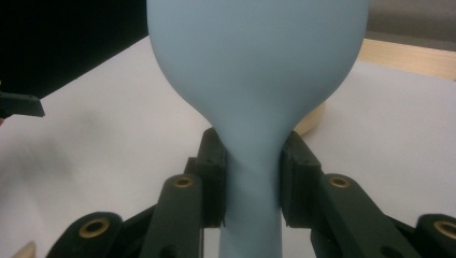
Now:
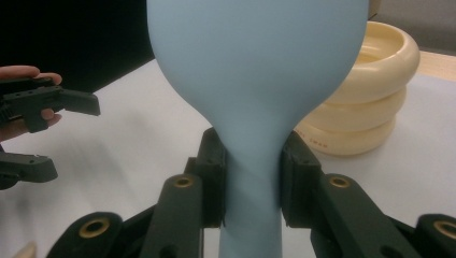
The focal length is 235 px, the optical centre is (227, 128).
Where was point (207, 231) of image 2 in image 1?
hidden
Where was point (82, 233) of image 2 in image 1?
on the gripper
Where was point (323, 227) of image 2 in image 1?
on the gripper
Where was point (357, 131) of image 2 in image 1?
hidden
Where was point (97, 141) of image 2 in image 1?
[49, 141]
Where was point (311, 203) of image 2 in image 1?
on the gripper
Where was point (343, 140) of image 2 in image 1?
hidden
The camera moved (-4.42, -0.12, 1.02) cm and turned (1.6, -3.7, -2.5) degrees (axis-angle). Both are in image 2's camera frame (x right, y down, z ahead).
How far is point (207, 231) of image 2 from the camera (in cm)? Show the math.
Same point in image 1: hidden, so can't triangulate
Estimated depth ≈ 20.9 cm
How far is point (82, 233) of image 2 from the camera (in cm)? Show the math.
Same point in image 1: it moves with the camera, so can't triangulate
Estimated depth ≈ 5.3 cm
